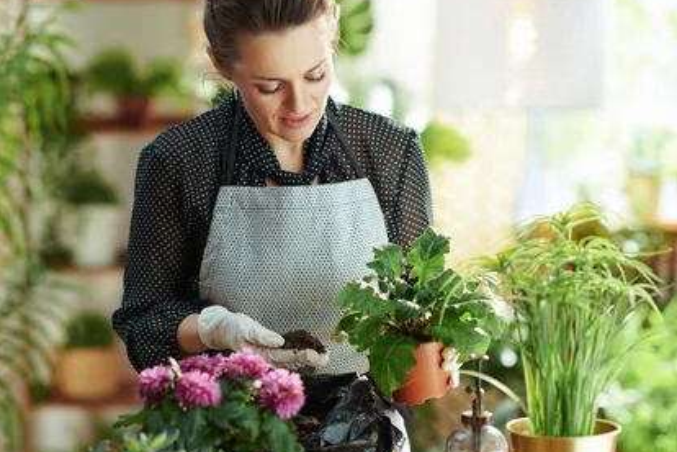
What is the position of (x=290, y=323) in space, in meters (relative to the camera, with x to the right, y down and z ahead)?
(-0.08, 0.15, 2.38)

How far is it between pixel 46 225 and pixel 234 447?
329 cm

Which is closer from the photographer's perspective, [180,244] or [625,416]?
[180,244]

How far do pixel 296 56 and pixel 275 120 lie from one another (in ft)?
0.40

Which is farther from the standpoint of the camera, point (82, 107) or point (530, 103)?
point (82, 107)

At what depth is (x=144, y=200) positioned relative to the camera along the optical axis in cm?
245

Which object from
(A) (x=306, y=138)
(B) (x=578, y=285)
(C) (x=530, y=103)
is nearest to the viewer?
(B) (x=578, y=285)

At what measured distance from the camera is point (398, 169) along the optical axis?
251cm

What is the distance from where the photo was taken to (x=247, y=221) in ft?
7.93

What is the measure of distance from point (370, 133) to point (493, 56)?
1823 mm

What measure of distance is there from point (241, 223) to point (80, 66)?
3.10 meters

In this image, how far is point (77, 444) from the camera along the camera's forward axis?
5.30m

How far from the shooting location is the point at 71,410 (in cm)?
538

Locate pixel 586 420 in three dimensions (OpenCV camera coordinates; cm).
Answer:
(32, 25, 198)

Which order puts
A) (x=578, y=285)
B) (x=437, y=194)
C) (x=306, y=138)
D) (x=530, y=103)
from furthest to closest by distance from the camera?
(x=437, y=194) > (x=530, y=103) > (x=306, y=138) > (x=578, y=285)

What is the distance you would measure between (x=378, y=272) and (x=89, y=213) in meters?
3.00

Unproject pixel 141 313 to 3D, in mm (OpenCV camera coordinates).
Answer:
(-313, 139, 2421)

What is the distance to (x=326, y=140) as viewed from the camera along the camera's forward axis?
97.2 inches

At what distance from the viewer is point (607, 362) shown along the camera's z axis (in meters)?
2.03

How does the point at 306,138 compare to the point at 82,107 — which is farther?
the point at 82,107

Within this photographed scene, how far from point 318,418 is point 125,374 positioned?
3.41m

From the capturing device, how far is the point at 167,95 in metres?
5.08

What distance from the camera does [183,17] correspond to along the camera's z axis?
542cm
